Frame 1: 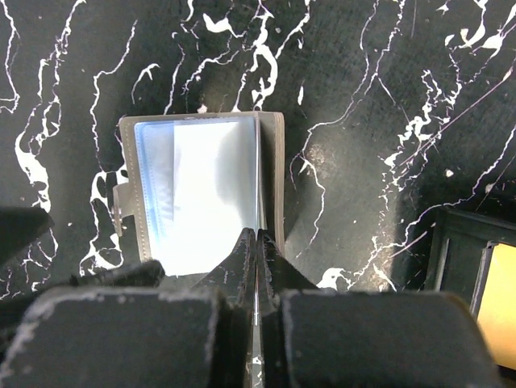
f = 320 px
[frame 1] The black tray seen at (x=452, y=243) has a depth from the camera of 16.8 cm.
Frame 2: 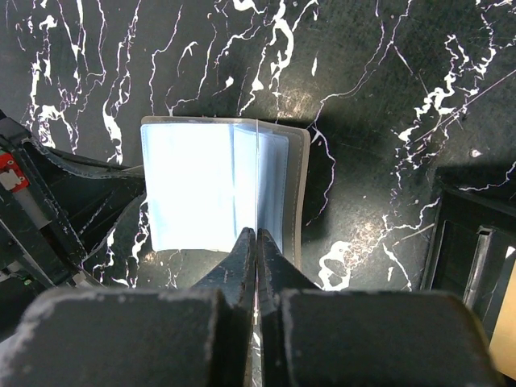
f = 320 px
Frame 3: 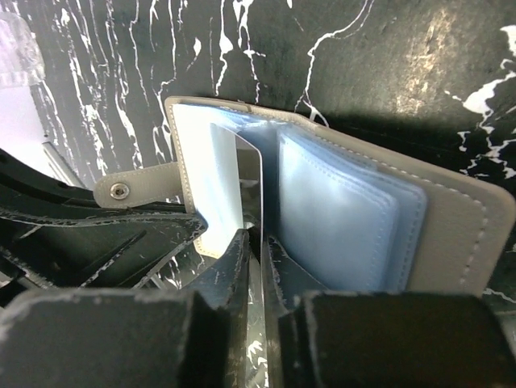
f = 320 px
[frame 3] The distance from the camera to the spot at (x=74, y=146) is 39.4 cm.
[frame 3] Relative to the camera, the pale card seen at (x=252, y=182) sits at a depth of 13.2 cm.
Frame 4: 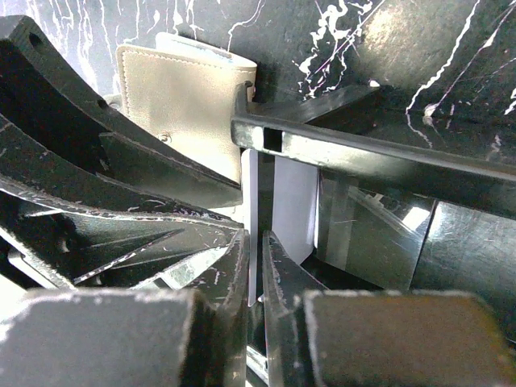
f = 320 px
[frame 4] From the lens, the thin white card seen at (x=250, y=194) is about 12.3 cm away.
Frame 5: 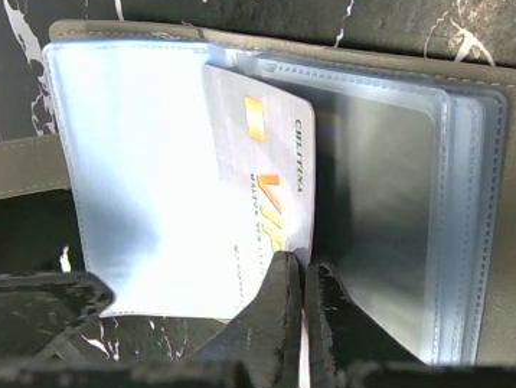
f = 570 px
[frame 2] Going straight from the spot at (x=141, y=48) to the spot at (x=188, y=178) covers 10.8 cm.
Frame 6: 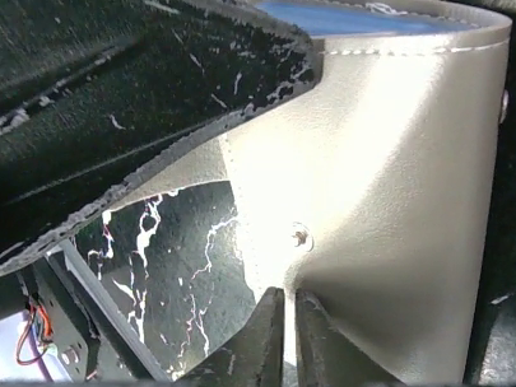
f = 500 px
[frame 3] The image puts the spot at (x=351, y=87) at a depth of 10.0 cm.
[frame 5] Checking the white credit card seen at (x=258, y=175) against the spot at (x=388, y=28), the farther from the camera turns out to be the white credit card seen at (x=258, y=175).
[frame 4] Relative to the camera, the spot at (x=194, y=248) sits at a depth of 15.4 cm.
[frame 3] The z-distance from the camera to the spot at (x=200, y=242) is 20.6 cm.
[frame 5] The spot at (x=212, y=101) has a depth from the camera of 16.2 cm.
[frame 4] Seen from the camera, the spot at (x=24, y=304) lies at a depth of 3.4 cm.
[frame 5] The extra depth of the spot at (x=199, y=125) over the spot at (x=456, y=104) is 6.2 cm.
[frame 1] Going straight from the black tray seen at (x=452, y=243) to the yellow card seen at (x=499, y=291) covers 6.1 cm.
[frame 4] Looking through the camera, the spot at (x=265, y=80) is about 17.9 cm away.
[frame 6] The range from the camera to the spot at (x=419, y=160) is 9.9 cm.
